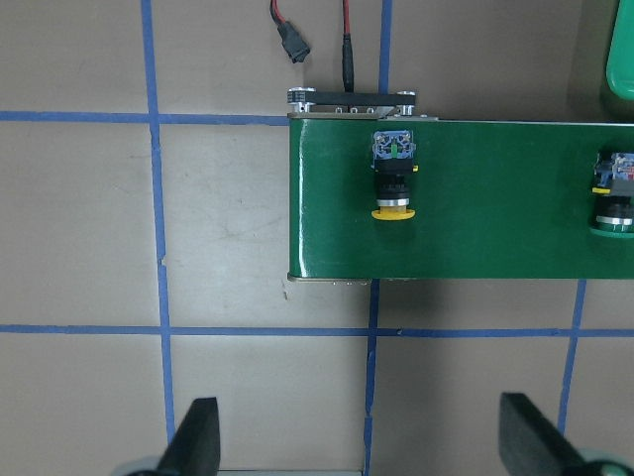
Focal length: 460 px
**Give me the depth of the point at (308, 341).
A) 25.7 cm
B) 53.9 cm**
B) 53.9 cm

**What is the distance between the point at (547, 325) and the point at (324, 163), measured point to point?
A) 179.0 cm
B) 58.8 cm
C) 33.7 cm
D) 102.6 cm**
C) 33.7 cm

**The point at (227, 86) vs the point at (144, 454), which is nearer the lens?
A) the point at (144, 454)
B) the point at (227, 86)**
B) the point at (227, 86)

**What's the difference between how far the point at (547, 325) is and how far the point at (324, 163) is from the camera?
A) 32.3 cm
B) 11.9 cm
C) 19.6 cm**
B) 11.9 cm

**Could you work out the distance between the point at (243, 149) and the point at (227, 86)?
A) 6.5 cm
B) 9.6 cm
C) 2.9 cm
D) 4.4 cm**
A) 6.5 cm

